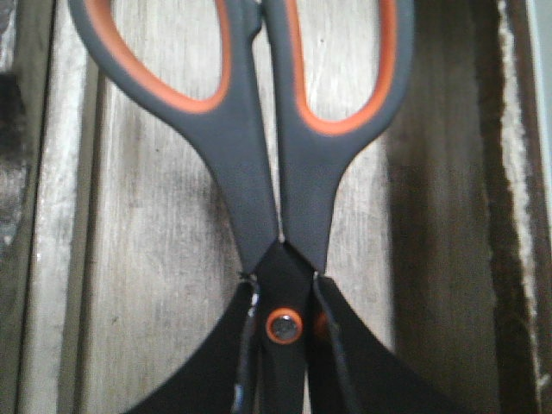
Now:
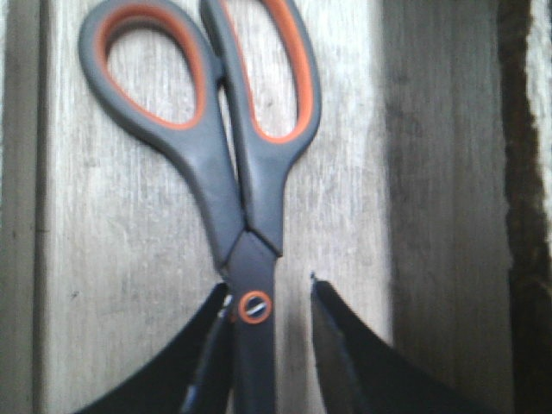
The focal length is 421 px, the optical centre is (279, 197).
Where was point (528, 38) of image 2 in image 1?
[504, 118]
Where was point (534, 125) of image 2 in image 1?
[509, 188]
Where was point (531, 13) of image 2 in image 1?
[507, 99]
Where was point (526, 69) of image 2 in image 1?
[503, 142]
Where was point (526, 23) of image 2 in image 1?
[503, 107]
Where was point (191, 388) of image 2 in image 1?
on the gripper
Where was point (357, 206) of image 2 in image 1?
[363, 248]
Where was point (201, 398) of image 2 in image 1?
on the gripper
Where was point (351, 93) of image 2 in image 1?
hidden
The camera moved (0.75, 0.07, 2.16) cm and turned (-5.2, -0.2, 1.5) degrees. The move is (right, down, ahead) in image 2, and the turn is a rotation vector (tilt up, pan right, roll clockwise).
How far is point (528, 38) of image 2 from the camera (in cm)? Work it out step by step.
Match in image 1: (504, 118)
Lens distortion: small
With the camera's turn undone = (504, 118) rotated by (5.2, 0.2, -1.5) degrees = (508, 71)
Disparity in y = 71 − 38 = 33 px
Pixels from centre = 71 − 197 = -126 px
Depth = (focal length × move down − pixels from centre × move ahead) / disparity = (421 × 0.07 − (-126) × 2.16) / 33 = (29.47 − (-272.16)) / 33 = 301.63 / 33 = 9.1 cm
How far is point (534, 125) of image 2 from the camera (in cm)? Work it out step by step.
Match in image 1: (509, 188)
Lens distortion: small
With the camera's turn undone = (509, 188) rotated by (5.2, 0.2, -1.5) degrees = (512, 143)
Disparity in x = 512 − 534 = -22 px
Pixels from centre = 512 − 279 = 233 px
Depth = (focal length × move right − pixels from centre × move ahead) / disparity = (421 × 0.75 − 233 × 2.16) / (-22) = (315.75 − 503.28) / (-22) = -187.53 / (-22) = 8.5 cm
